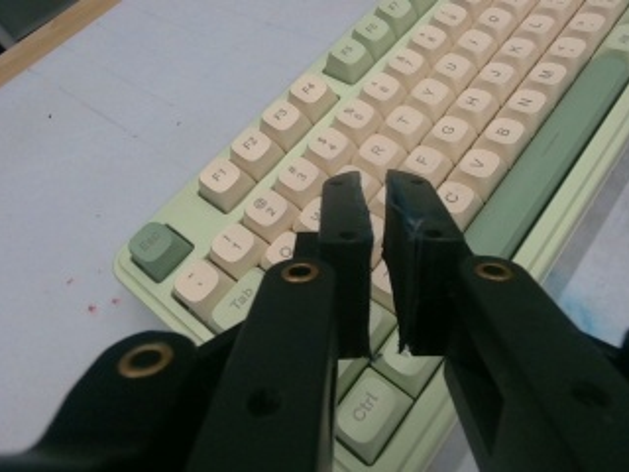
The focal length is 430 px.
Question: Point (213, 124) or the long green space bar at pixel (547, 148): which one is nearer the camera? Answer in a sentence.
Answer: The long green space bar at pixel (547, 148) is closer to the camera.

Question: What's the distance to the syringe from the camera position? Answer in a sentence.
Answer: I'd need a view that shows the syringe, and this one doesn't.

